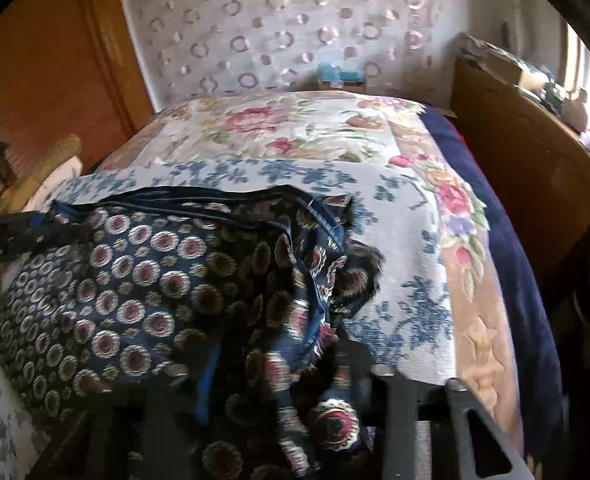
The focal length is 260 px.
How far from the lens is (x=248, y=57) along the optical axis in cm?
157.3

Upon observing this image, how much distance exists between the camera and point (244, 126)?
1040 millimetres

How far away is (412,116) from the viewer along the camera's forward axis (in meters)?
1.038

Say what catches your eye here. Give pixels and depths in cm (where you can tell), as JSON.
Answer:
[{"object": "garment", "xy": [134, 265], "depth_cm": 14.4}, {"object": "wooden cabinet", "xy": [43, 77]}]

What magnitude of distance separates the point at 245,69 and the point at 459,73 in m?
1.555

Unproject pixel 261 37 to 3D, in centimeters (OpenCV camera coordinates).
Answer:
(-20.3, -143.4, 145.4)

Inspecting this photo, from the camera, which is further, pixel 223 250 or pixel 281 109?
pixel 281 109

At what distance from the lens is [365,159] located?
0.814 m

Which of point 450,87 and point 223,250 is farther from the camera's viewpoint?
point 450,87

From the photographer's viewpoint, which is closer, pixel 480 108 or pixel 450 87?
pixel 480 108

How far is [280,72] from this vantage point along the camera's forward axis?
5.444 ft

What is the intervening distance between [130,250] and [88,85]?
122.7 cm

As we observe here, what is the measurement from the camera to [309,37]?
143.7 centimetres

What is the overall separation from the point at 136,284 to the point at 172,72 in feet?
7.355

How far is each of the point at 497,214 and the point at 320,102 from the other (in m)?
0.927

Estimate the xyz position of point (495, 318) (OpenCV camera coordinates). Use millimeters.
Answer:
(410, 147, 404)

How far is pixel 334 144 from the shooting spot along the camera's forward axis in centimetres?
88.6

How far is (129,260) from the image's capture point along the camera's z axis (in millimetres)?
142
